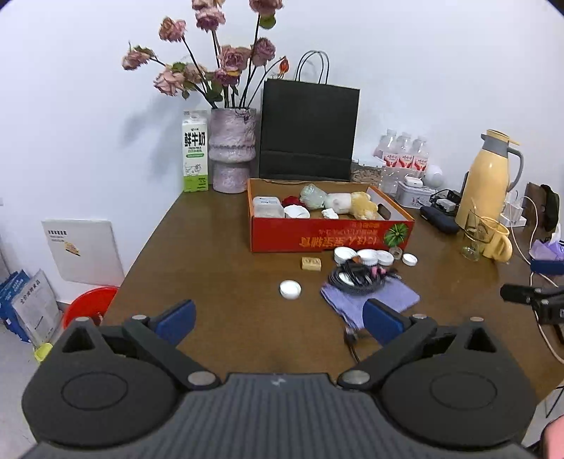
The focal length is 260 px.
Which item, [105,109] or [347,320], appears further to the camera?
[105,109]

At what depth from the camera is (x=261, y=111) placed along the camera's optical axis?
2.335 ft

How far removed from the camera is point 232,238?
514 millimetres

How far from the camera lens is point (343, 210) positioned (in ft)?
2.070

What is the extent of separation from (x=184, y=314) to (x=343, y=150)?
0.668 m

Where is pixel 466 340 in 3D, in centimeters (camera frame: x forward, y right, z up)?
(6.7, 6.3, -3.6)

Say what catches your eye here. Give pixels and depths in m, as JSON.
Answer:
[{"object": "red box", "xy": [328, 237], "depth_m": 0.475}, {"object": "white cap", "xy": [289, 290], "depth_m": 0.379}, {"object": "white lids", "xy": [366, 255], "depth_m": 0.458}]

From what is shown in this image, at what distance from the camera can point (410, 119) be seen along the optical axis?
743mm

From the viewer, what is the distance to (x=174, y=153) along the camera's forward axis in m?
0.771

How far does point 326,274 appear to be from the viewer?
0.431m

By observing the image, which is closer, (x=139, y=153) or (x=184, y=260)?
(x=184, y=260)

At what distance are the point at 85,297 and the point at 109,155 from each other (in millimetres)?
614

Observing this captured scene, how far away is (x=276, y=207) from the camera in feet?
1.827

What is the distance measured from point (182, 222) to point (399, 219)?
1.573 feet

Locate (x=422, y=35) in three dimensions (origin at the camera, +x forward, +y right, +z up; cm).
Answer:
(58.7, 48.0, 67.5)

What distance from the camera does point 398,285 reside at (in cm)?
40.5

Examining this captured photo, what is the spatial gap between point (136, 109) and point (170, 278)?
630mm

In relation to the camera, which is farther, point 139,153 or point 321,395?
point 139,153
